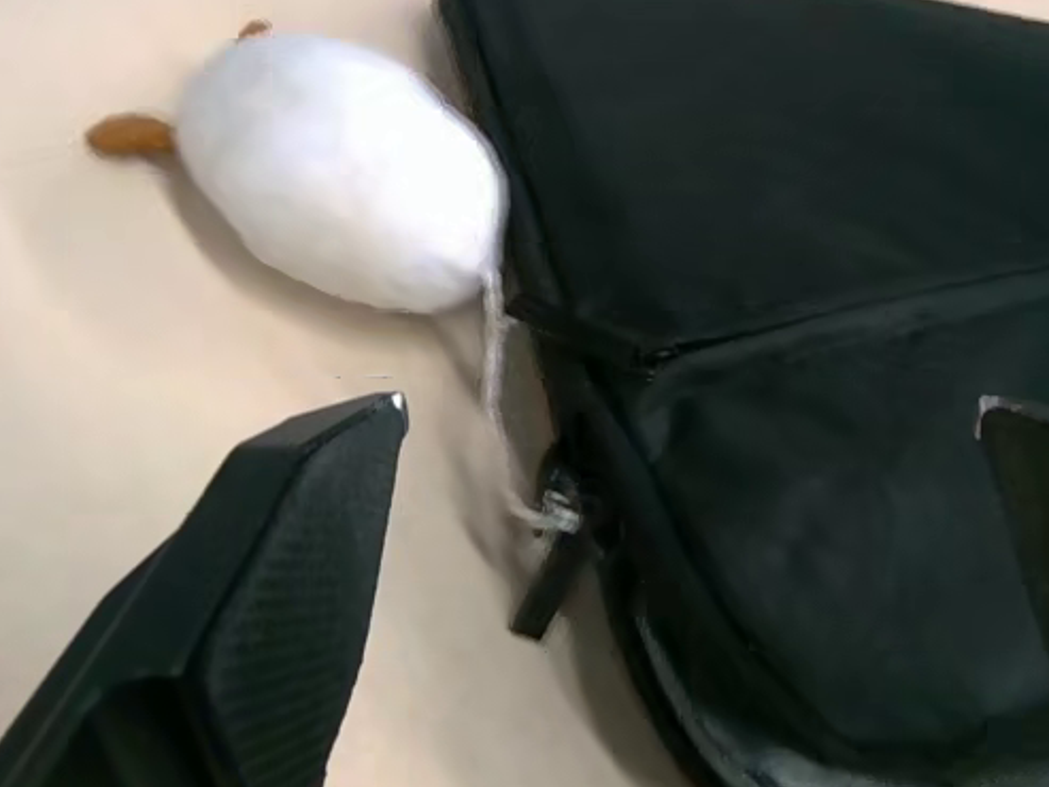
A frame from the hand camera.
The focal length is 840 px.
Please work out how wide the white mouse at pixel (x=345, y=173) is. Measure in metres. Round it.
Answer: 0.06 metres
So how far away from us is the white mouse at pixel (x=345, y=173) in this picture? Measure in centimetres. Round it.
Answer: That's 19 centimetres.
